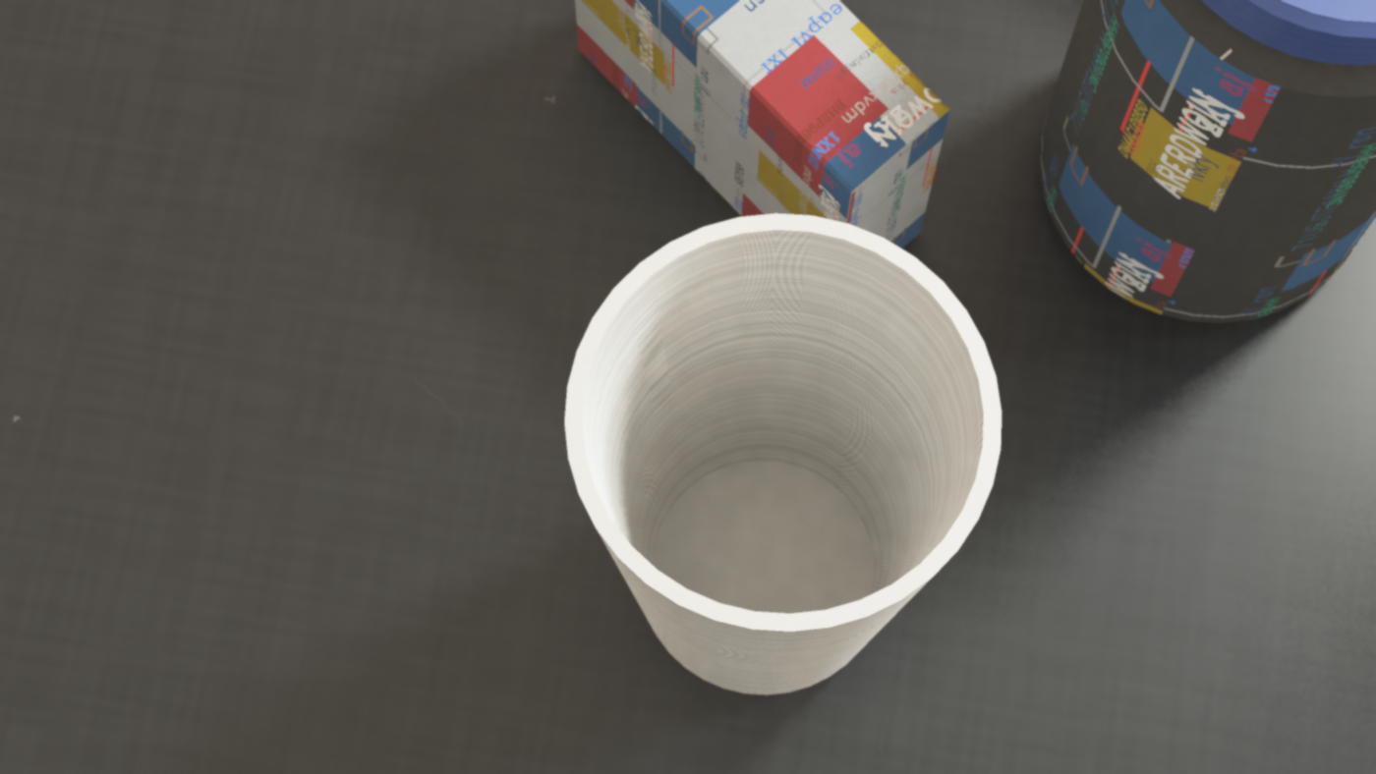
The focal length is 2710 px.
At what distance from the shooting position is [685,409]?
541mm

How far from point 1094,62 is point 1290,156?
0.155 feet

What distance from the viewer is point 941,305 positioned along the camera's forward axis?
476mm

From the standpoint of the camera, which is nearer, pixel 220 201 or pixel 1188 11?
pixel 1188 11

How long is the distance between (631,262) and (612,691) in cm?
9.6

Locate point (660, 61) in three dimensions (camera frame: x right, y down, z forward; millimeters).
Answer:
(-6, -69, 570)

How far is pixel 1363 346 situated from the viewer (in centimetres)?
59.4

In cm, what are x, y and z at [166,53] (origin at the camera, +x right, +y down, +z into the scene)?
(-11.8, -7.6, 61.4)

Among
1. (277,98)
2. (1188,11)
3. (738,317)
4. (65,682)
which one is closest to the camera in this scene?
(1188,11)

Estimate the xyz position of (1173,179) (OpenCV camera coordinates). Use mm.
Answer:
(94, -40, 527)

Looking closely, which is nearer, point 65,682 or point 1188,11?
point 1188,11

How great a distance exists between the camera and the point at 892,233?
582 millimetres

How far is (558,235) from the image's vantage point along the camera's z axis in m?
0.601

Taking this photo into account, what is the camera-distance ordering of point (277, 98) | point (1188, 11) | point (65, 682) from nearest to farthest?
point (1188, 11) → point (65, 682) → point (277, 98)

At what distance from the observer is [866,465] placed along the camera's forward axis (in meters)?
0.556

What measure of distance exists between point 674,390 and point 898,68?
7.8 cm

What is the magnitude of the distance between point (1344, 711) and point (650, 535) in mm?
151

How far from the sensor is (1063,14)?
0.618m

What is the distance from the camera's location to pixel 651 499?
558 millimetres

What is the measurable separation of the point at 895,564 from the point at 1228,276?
93mm

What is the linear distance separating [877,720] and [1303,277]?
13.0cm

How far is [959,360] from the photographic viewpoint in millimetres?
481

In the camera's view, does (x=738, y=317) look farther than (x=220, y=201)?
No
